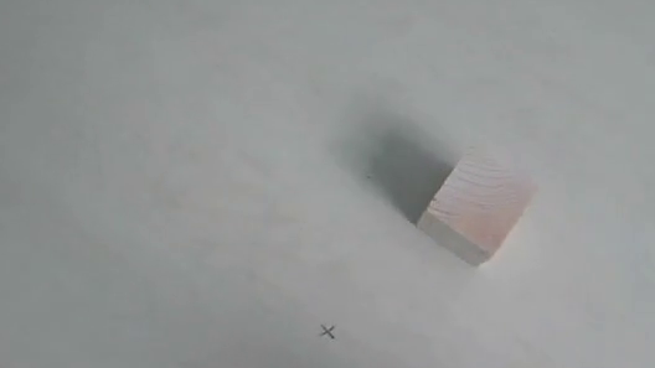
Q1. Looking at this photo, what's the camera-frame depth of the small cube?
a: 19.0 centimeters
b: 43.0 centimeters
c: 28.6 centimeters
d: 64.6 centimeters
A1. c

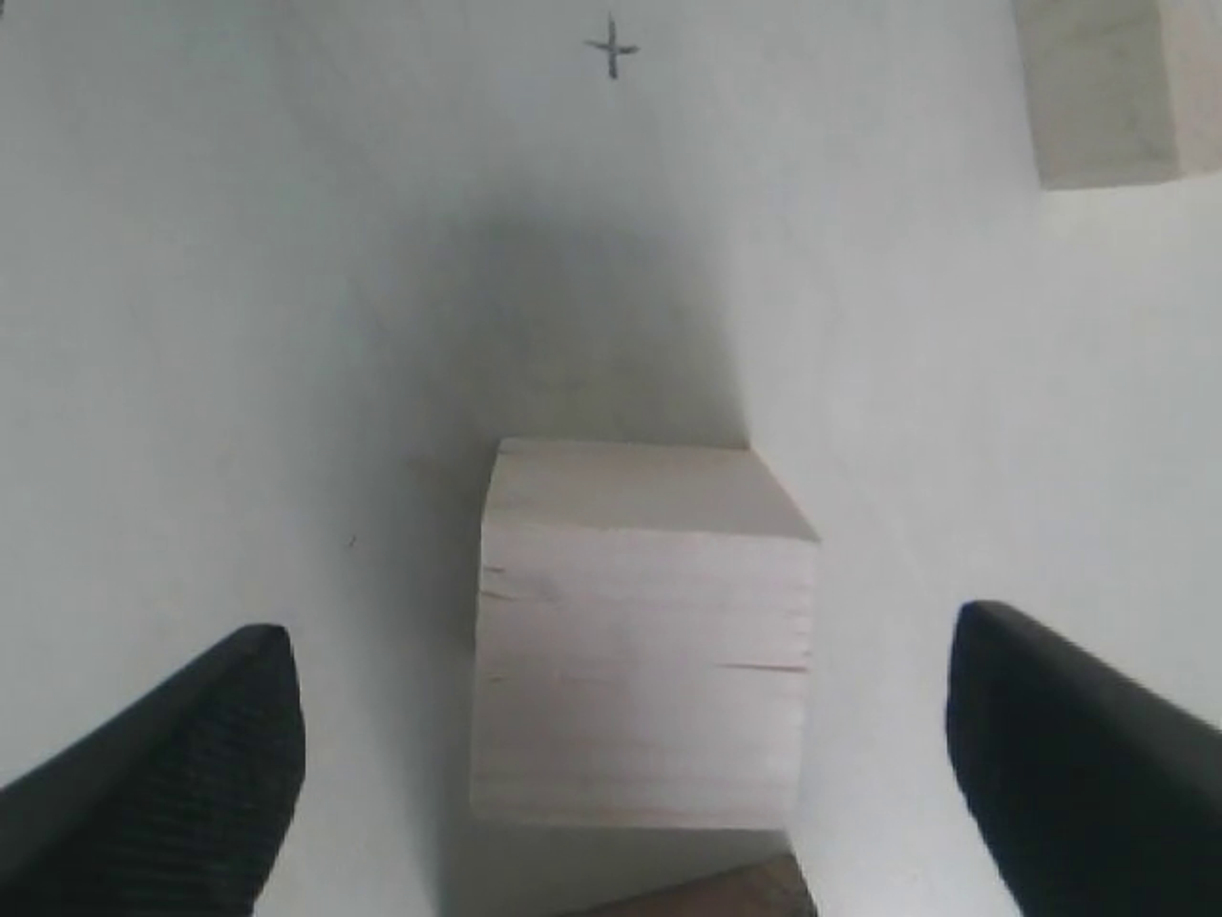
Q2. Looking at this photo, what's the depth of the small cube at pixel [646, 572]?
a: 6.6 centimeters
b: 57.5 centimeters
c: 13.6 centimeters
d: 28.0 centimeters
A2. c

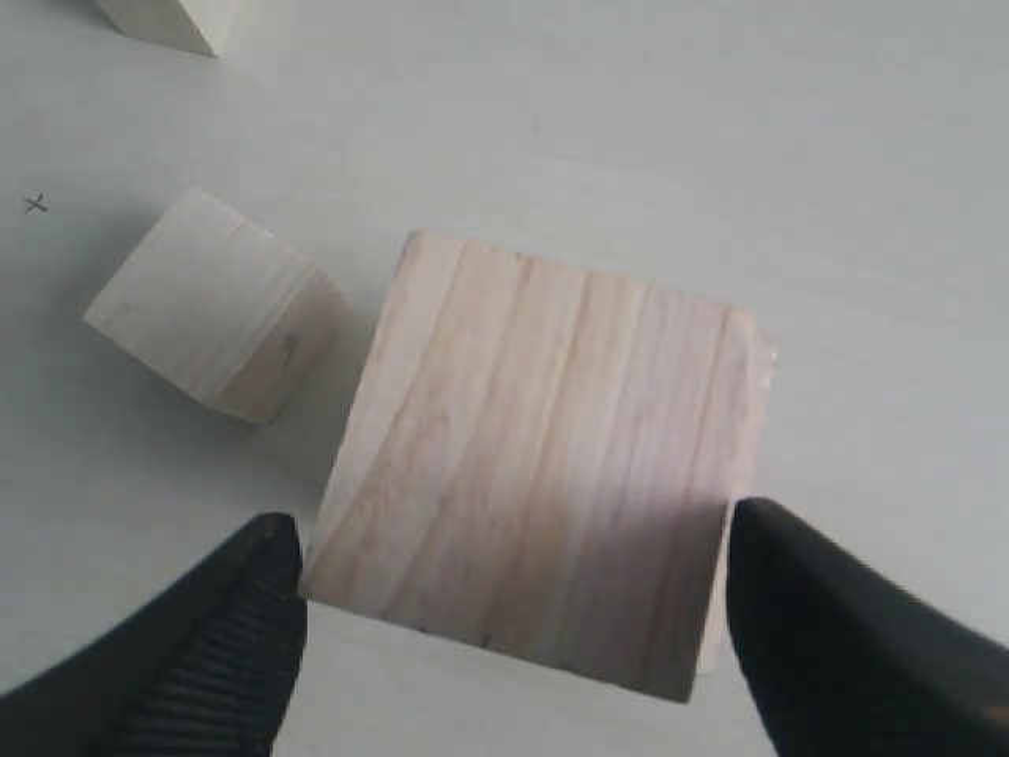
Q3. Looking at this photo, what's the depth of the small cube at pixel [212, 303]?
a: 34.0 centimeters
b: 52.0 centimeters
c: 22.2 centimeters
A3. c

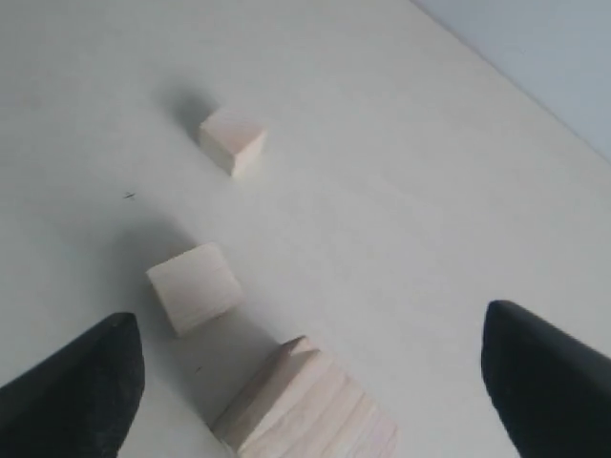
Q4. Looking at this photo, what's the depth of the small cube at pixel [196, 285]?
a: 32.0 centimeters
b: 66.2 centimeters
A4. a

